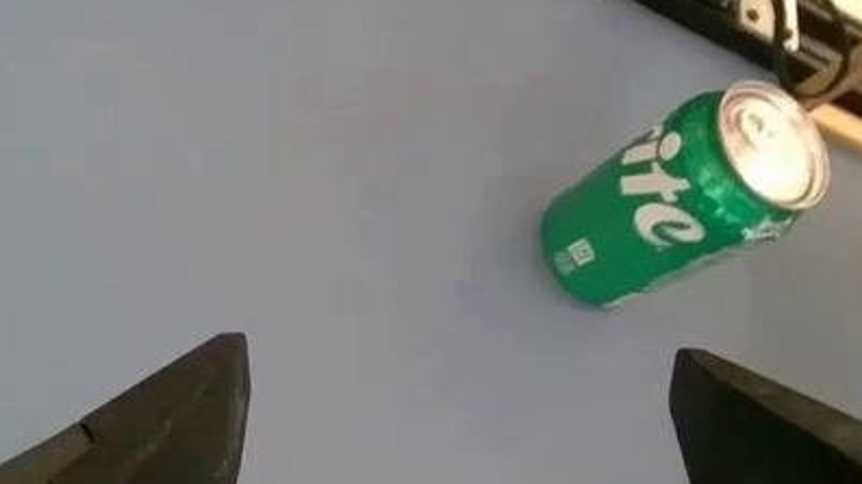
**Jaw opening for the green can?
(A) 61 millimetres
(B) 129 millimetres
(C) 577 millimetres
(D) 273 millimetres**
A

**What's the biggest dimension of the green can?
(A) 80 millimetres
(B) 129 millimetres**
B

